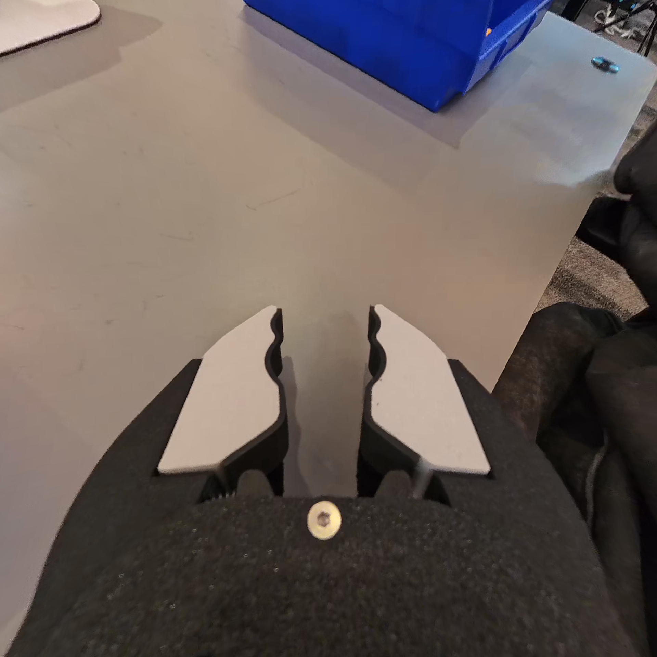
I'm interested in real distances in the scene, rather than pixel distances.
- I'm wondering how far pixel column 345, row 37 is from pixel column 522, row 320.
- 320 mm
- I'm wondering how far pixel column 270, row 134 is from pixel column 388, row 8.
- 146 mm
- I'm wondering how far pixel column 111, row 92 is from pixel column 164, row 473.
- 335 mm
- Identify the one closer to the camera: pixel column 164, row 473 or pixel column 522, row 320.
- pixel column 164, row 473
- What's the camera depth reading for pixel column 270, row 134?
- 243 mm
